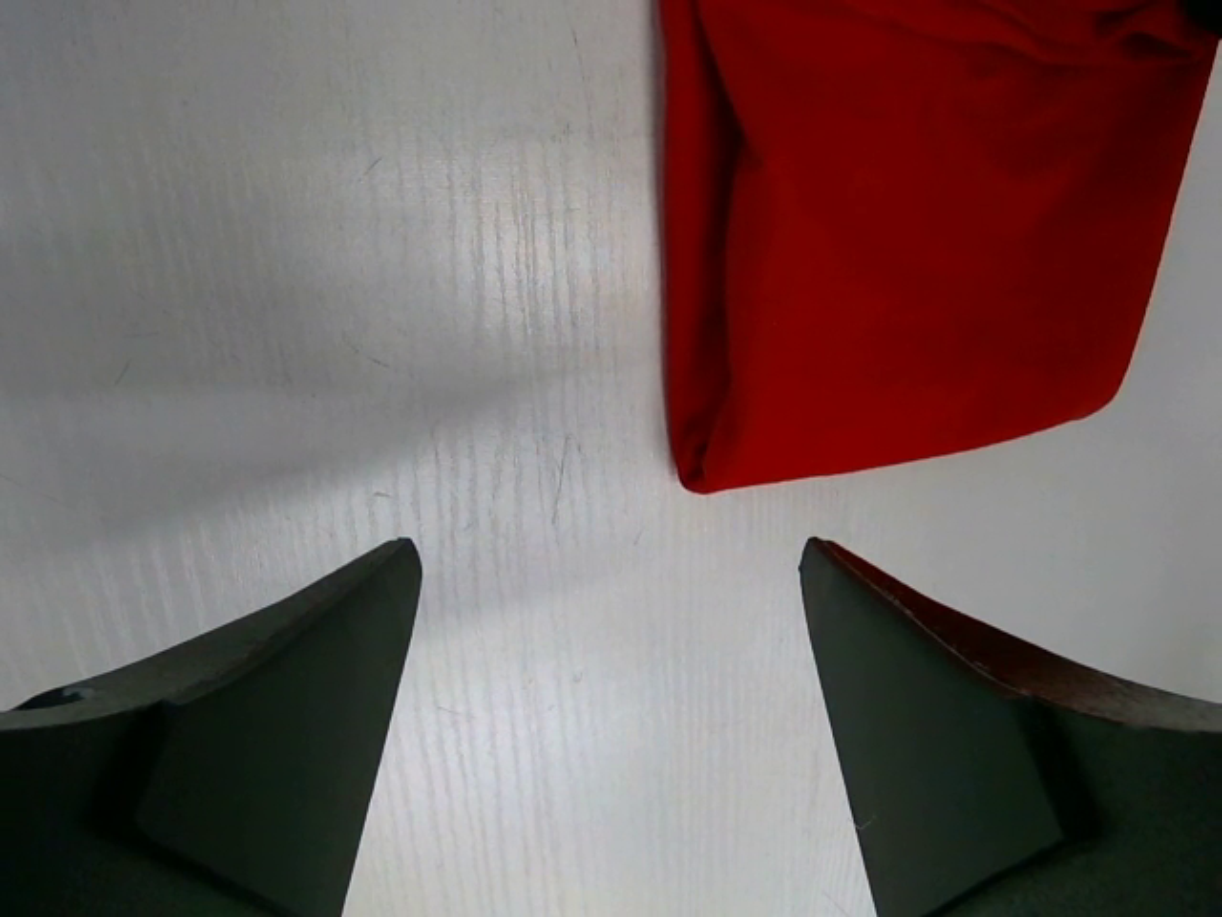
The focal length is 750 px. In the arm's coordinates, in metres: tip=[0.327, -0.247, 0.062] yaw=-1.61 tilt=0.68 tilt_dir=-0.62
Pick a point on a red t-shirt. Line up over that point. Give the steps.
Red t-shirt: at (900, 247)
Where the gripper would land: (532, 480)
Offset right in the image ≈ 0.096 m
Offset up in the image ≈ 0.056 m
Image right, in the arm's axes = (cos(yaw), sin(yaw)) = (cos(-1.61), sin(-1.61)) = (-0.039, -0.999)
Image up, in the arm's axes = (-sin(yaw), cos(yaw)) = (0.999, -0.039)
Move = offset right × image right + offset up × image up = 0.096 × (-0.039, -0.999) + 0.056 × (0.999, -0.039) = (0.052, -0.098) m
New position = tip + move = (0.327, -0.247) + (0.052, -0.098) = (0.379, -0.345) m
Length of the move = √(0.052² + (-0.098)²) = 0.111 m
Lined up already (within 0.02 m)? 0.111 ≥ 0.02, so no
